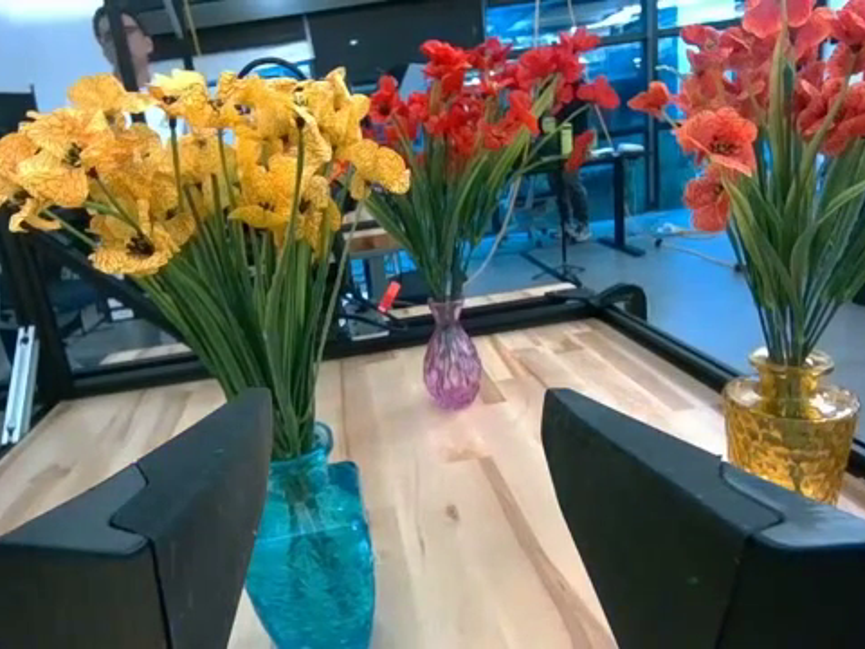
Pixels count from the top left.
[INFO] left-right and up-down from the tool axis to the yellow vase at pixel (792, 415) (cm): 25.3 to the right, 12.7 down
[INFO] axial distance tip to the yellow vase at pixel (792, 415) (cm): 22.0
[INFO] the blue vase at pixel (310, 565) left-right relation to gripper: left
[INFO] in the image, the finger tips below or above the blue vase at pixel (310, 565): above
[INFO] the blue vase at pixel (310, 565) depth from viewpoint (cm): 28.8
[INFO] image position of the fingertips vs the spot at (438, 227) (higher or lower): lower
